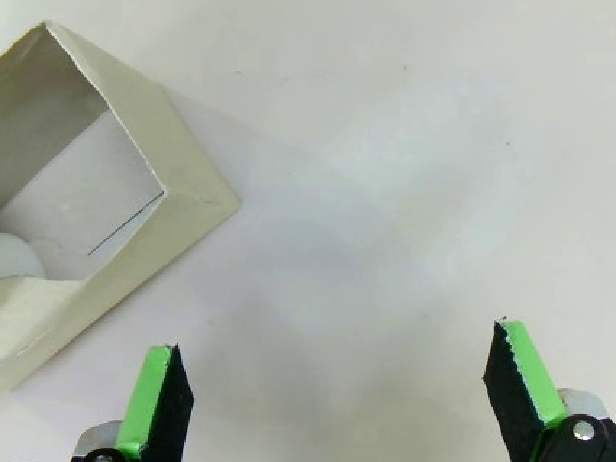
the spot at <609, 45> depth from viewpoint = 222 mm
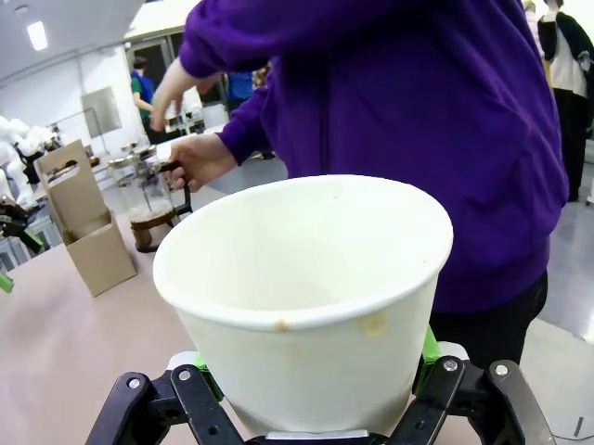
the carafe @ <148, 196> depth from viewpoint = 512 mm
